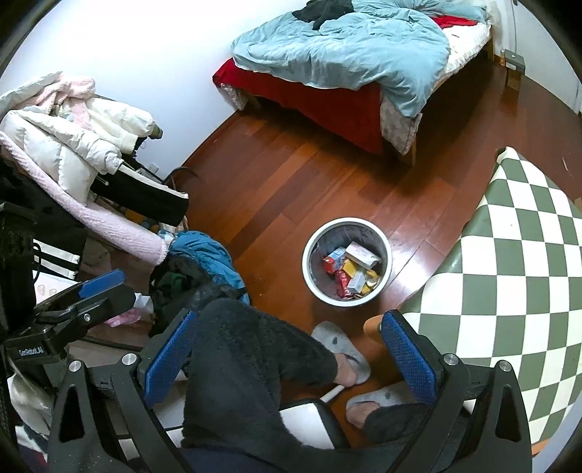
Q: Identify whichever of pixel (x=159, y=134) and pixel (x=364, y=407) lies farther from the camera.
A: That would be pixel (x=159, y=134).
Q: What's the length of the vector from pixel (x=179, y=336) to pixel (x=458, y=342) (cm)?
A: The distance is about 40 cm.
Q: Need to know the nearer one: pixel (x=367, y=287) or pixel (x=179, y=336).
A: Pixel (x=179, y=336), it seems.
Q: Pixel (x=122, y=139) — depth (cm)?
A: Roughly 78 cm from the viewpoint.
Q: Tell which is farther away: pixel (x=458, y=342) or pixel (x=242, y=157).
A: My answer is pixel (x=242, y=157).
